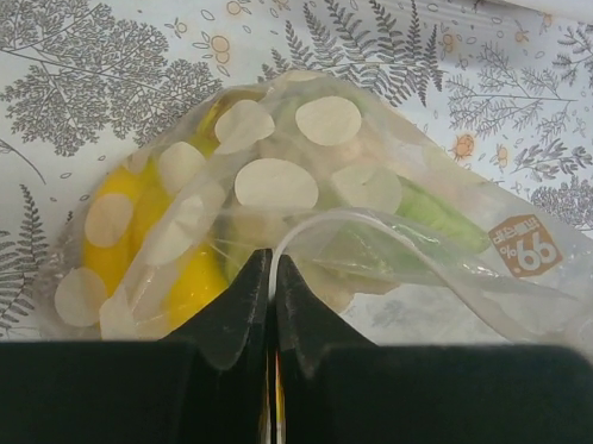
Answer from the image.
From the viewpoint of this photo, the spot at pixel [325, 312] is 95 millimetres away.
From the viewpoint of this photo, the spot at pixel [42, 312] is 256 millimetres away.
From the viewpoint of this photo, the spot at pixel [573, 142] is 439 millimetres away.
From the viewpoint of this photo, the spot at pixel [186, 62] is 271 millimetres away.
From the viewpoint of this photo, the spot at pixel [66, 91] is 245 millimetres away.
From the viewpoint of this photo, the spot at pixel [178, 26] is 266 millimetres away.
